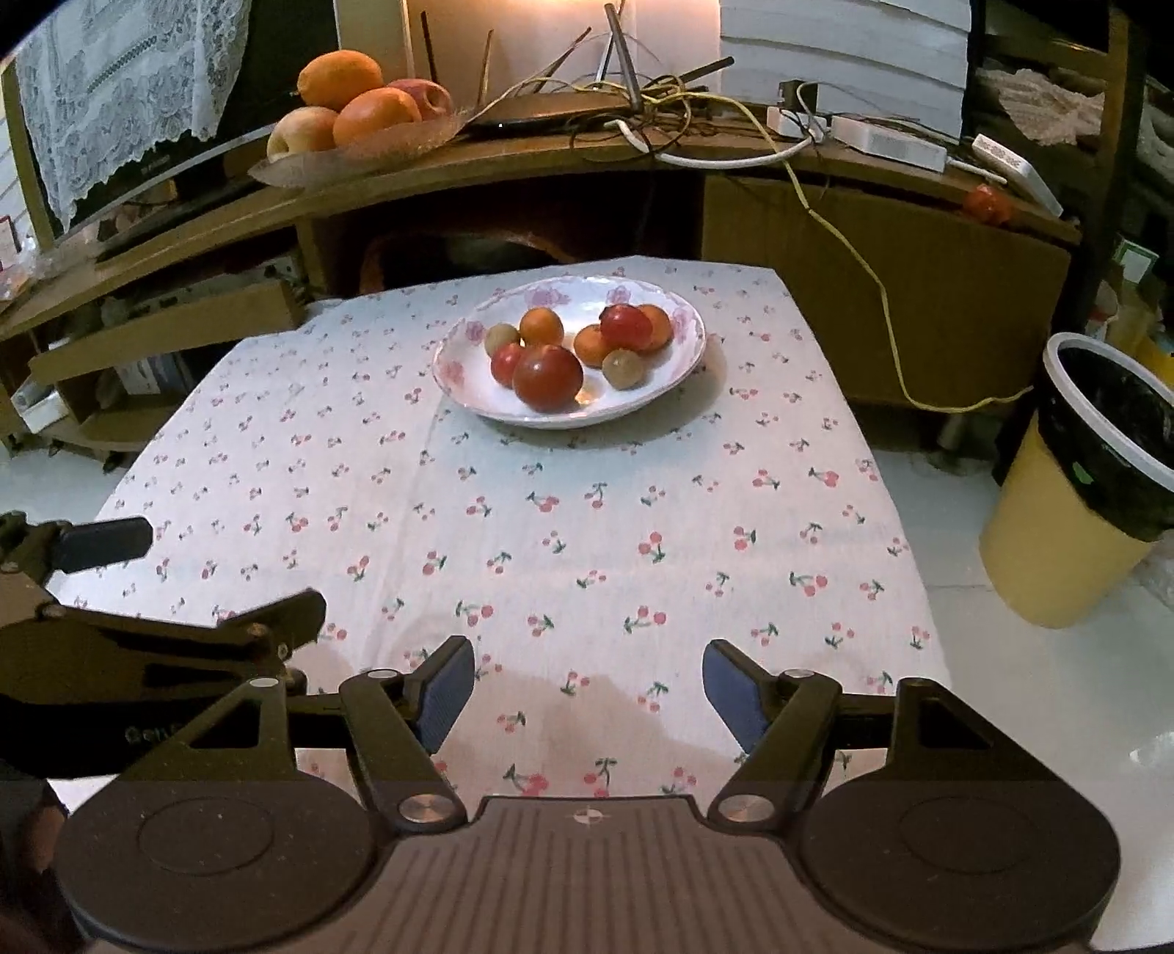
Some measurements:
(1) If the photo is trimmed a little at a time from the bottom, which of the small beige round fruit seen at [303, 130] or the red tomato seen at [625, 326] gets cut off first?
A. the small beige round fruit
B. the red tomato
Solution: B.
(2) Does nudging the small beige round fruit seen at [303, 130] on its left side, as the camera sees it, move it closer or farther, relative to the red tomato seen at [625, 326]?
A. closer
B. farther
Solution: A.
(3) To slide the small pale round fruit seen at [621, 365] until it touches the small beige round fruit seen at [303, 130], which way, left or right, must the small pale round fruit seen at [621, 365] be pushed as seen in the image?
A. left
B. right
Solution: A.
